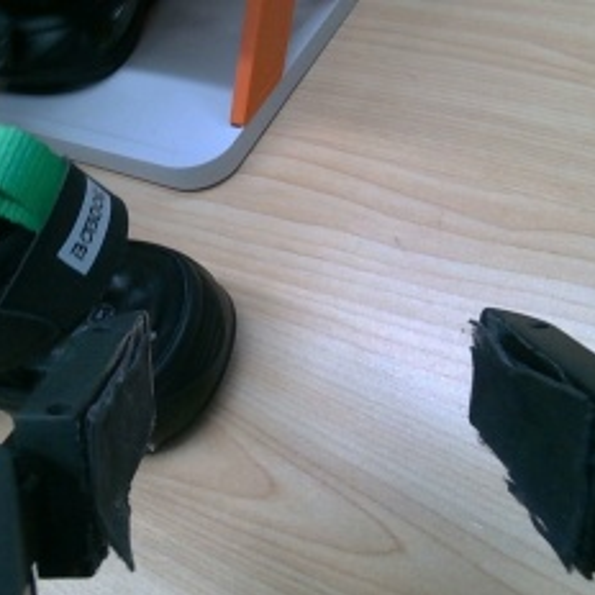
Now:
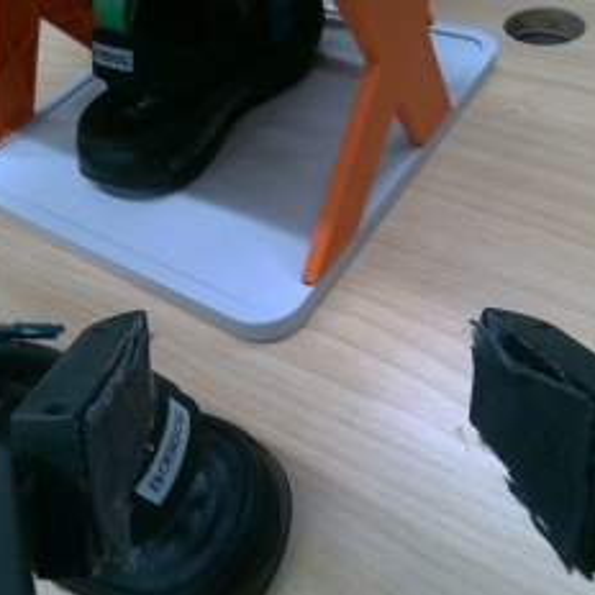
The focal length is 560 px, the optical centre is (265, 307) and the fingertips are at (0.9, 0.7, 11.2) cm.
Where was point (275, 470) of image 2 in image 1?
[216, 285]
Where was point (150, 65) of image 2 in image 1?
out of view
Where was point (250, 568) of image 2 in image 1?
[199, 359]
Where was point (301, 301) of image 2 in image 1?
[230, 144]
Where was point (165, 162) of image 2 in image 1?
[92, 46]
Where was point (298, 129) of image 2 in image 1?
out of view
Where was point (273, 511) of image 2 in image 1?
[215, 312]
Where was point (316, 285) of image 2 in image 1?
[244, 128]
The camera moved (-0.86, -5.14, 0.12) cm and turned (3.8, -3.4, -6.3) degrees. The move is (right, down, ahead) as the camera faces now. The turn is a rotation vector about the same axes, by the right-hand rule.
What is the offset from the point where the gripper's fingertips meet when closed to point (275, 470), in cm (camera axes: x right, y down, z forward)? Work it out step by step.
In image 1: (216, 285)
Lens distortion: small
With the camera's turn undone = (216, 285) rotated by (-3.8, 3.4, 6.3) degrees = (250, 319)
Disparity in y = 319 - 470 = -151 px
Pixels from centre = 319 - 307 = 12 px
Depth = (focal length * move down - pixels from centre * move ahead) / disparity = (560 * (-5.14) - 12 * 0.12) / (-151) = (-2878.4 - 1.44) / (-151) = -2879.84 / (-151) = 19.1 cm
Right of the camera = (x - centre x) * depth / focal length = (275 - 265) * 19.1 / 560 = 0.3 cm
Down from the camera = (y - centre y) * depth / focal length = (470 - 307) * 19.1 / 560 = 5.6 cm
Offset = (right, down, depth) - fingertips = (0.3, 5.6, 19.1) - (0.9, 0.7, 11.2) = (-0.6, 4.9, 7.9) cm
If I closed now, would that point be between the fingertips? no
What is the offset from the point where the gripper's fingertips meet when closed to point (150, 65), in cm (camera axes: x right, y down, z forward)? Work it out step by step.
In image 1: out of view, so can't triangulate
Depth by eye: about 25.8 cm
Right of the camera = (x - centre x) * depth / focal length = (150 - 265) * 25.8 / 560 = -5.3 cm
Down from the camera = (y - centre y) * depth / focal length = (65 - 307) * 25.8 / 560 = -11.1 cm
Offset = (right, down, depth) - fingertips = (-5.3, -11.1, 25.8) - (0.9, 0.7, 11.2) = (-6.2, -11.8, 14.6) cm
If I closed now, would that point be between the fingertips? no
